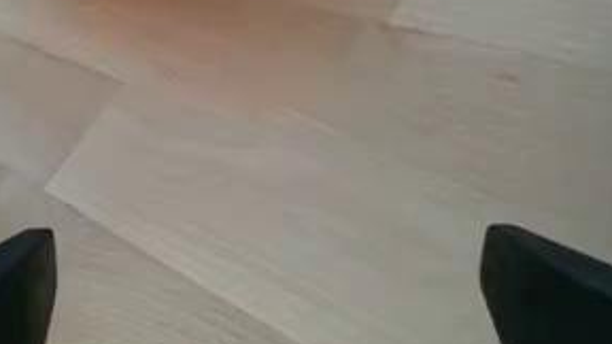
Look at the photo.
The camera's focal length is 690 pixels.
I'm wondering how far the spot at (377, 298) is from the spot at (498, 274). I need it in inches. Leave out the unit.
2.4
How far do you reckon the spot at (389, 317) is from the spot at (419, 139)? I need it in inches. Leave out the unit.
1.9
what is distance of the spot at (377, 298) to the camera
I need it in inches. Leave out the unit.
6.5
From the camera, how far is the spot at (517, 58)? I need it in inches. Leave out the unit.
7.3
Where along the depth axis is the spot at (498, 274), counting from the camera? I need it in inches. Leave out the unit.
4.2
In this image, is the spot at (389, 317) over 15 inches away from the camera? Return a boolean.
false
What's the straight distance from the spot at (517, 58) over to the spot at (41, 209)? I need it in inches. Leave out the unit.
5.9
